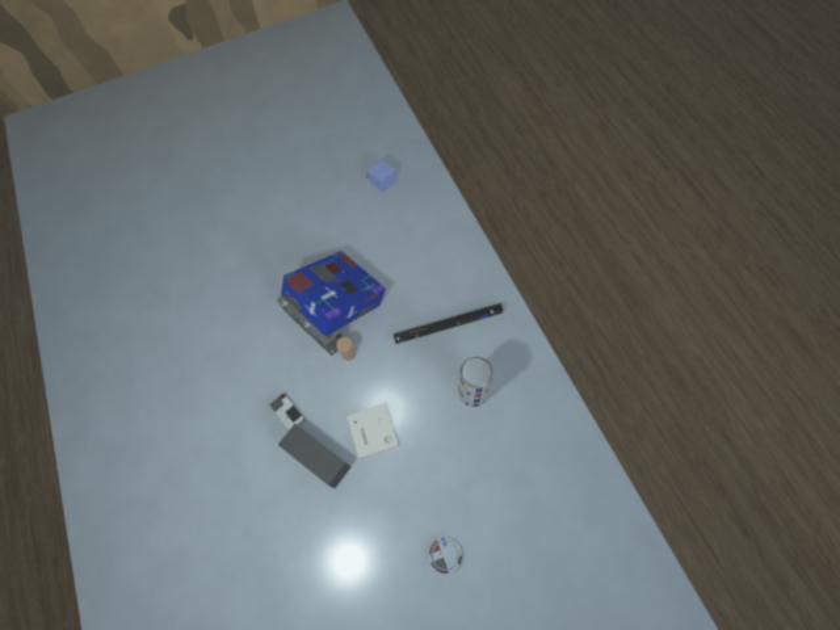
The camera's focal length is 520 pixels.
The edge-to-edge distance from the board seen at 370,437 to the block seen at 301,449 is 2 cm.
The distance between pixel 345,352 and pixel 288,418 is 16 cm.
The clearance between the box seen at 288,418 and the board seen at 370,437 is 8 cm.
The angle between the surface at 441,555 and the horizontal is 1 degree.
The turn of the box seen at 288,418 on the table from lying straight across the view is 49 degrees.
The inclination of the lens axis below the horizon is 66 degrees.
